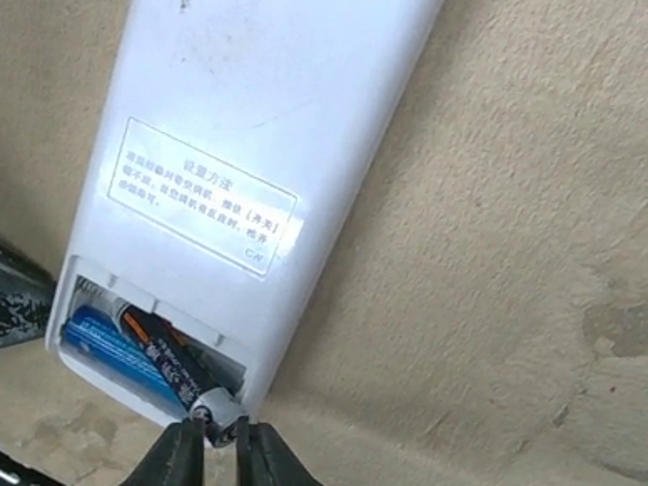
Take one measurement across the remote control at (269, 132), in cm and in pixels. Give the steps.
Real span ≈ 5.3 cm
Opposite edges: (116, 64), (363, 175)
Apparent span = √((363 − 116)² + (175 − 64)²) = 271 px
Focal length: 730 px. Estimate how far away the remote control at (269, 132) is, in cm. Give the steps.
Distance from the camera = focal length × real span / apparent span = 730 × 5.3 / 271 = 14.3 cm
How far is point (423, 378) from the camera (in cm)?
15.8
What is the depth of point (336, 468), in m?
0.174
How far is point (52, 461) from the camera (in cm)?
21.2
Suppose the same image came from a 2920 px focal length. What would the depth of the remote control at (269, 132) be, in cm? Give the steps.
Distance from the camera = focal length × real span / apparent span = 2920 × 5.3 / 271 = 57.1 cm
